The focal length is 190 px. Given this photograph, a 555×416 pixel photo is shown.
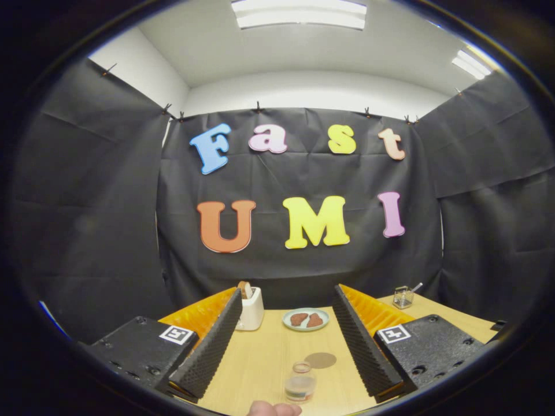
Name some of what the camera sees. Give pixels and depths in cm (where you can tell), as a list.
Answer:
- pale green plate [305, 326]: 61.6 cm
- desk [258, 364]
- coaster [320, 360]
- bottle [300, 382]
- white toaster [251, 309]: 60.6 cm
- small glass cup [403, 297]

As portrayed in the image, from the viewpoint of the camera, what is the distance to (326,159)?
41.09 inches

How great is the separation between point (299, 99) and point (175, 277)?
1.934 meters

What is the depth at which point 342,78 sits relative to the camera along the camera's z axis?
62.51 inches

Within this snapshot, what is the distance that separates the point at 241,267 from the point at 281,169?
0.634 meters

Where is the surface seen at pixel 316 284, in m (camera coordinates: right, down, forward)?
(0.194, 0.441, 0.867)

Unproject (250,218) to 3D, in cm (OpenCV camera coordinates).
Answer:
(-14.0, 5.8, 95.7)

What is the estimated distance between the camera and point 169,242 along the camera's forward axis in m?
0.912

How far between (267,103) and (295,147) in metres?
0.530

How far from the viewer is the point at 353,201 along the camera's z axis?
3.227ft

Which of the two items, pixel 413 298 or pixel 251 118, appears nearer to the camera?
pixel 413 298

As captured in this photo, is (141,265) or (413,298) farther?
(141,265)

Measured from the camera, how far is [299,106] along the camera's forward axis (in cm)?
119.5

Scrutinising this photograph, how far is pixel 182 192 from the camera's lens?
98.3 centimetres

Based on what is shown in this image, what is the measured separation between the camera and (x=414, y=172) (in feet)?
3.301

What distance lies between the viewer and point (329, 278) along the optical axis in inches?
34.39

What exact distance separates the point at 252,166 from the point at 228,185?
18.2 centimetres

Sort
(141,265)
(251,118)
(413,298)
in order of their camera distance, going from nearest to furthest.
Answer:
(413,298) < (141,265) < (251,118)
